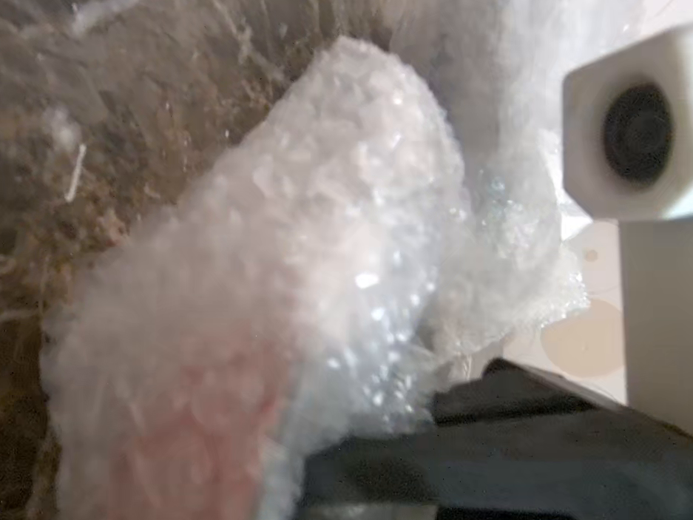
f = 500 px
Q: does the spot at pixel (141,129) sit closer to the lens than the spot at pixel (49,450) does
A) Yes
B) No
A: B)
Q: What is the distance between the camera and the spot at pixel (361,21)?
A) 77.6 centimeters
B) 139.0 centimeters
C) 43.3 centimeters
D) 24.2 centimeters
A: D)
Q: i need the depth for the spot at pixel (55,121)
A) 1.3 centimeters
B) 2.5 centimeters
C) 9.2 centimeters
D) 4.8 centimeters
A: C)
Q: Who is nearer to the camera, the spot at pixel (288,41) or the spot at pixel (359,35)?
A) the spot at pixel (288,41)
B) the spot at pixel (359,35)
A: A)
